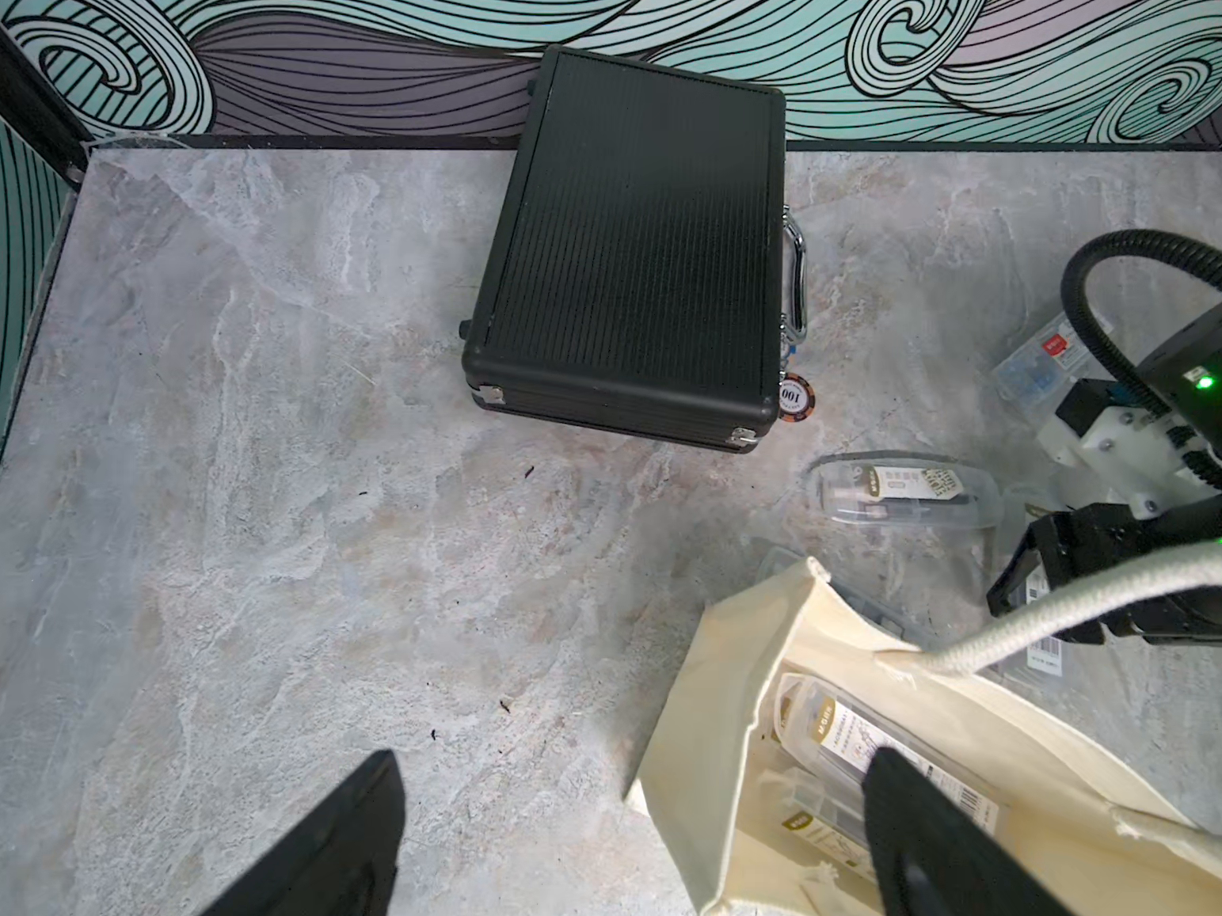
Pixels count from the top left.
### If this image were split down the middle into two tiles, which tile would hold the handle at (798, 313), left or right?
right

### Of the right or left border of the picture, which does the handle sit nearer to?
right

